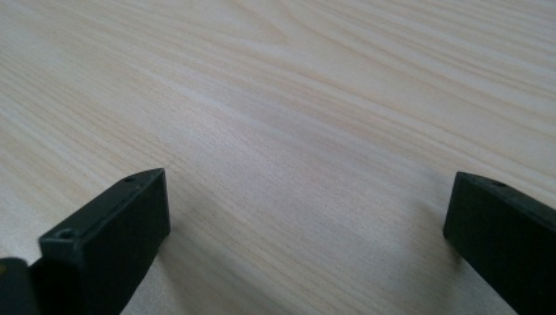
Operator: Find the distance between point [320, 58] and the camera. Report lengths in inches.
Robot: 5.3 in
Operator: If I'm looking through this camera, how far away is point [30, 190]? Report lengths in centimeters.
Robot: 10.5 cm
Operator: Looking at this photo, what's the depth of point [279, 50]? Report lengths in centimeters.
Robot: 13.8 cm
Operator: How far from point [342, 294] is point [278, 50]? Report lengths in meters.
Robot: 0.108 m
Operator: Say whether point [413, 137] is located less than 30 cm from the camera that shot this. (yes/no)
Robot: yes
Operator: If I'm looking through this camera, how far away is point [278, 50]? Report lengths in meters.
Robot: 0.138 m
